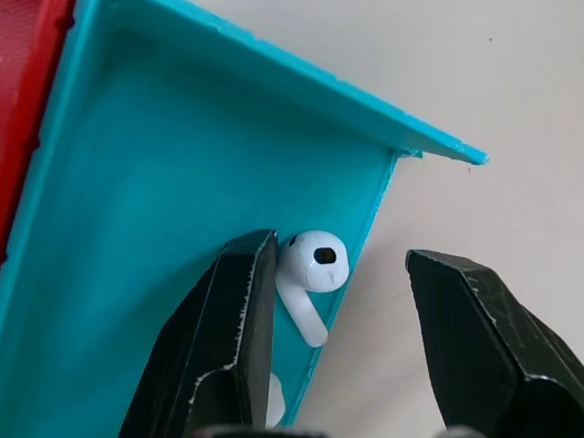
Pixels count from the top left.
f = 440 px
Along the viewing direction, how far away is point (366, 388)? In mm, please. 123
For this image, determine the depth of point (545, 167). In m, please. 0.140
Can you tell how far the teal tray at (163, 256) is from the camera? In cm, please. 9.6
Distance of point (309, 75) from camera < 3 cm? no
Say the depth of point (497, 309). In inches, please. 2.7
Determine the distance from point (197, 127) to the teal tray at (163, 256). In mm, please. 28
